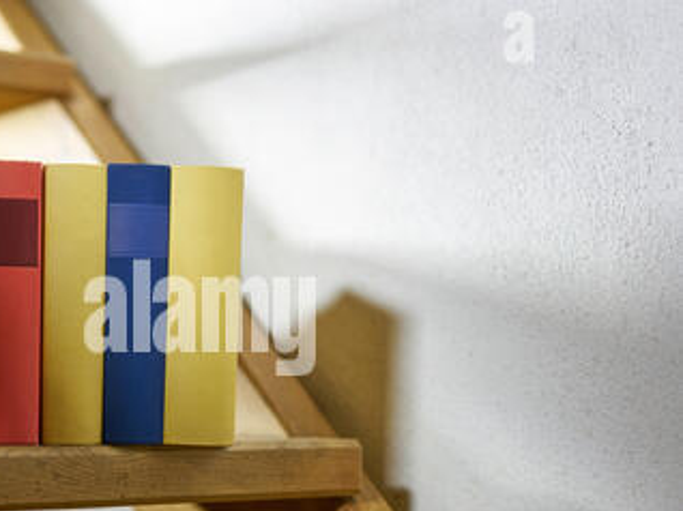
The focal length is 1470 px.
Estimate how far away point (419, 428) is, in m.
1.17
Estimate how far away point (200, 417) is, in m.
1.08
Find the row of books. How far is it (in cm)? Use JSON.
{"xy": [5, 299], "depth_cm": 106.5}
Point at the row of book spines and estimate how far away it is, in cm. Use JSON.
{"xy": [65, 308], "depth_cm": 107.3}
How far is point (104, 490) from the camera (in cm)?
104.7
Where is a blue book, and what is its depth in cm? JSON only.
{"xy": [142, 314], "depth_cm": 107.3}
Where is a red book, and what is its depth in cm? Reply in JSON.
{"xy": [7, 301], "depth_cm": 106.5}
